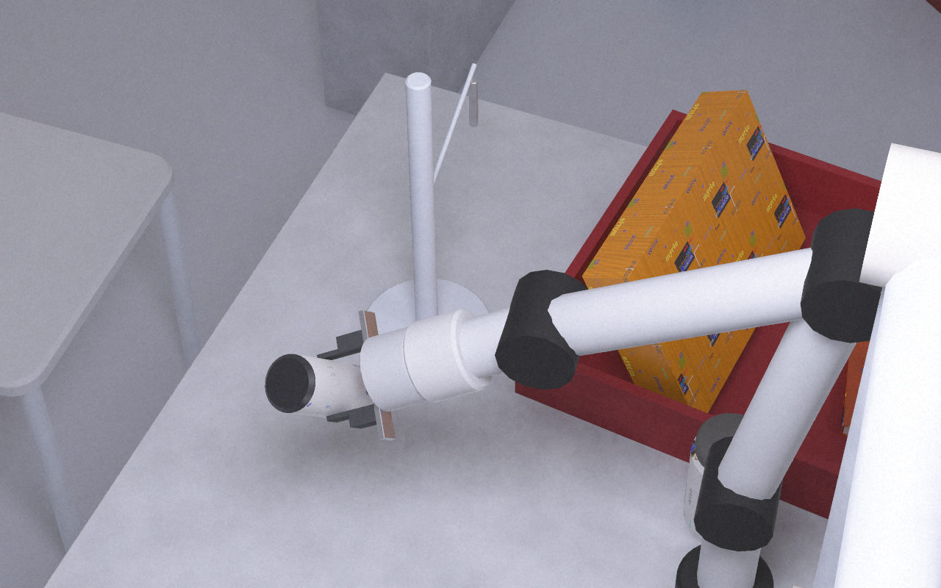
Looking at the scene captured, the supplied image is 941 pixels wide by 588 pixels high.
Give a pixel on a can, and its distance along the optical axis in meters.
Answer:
(315, 386), 1.704 meters

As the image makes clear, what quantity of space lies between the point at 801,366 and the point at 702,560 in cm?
32.5

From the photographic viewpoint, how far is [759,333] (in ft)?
6.840

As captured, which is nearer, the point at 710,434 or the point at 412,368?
the point at 412,368

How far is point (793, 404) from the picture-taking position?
1582 mm

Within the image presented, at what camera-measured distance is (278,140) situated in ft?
10.975

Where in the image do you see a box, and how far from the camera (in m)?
(697, 226), 1.958 m

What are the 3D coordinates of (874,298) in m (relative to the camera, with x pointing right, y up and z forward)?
(0.304, -0.003, 1.449)

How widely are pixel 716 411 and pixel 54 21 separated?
1954mm

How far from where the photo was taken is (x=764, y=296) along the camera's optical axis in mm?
1511

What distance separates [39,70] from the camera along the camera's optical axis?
3468 mm

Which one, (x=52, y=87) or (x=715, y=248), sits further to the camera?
(x=52, y=87)

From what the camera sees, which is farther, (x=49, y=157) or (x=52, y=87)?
(x=52, y=87)

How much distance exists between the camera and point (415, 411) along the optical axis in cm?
202.2

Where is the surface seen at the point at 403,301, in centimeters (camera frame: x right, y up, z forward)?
(-7.4, -0.8, 210.4)

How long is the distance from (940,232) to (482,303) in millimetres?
905

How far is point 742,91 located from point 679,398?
1.111ft

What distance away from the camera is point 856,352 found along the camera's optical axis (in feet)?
6.707

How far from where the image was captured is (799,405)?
1581mm
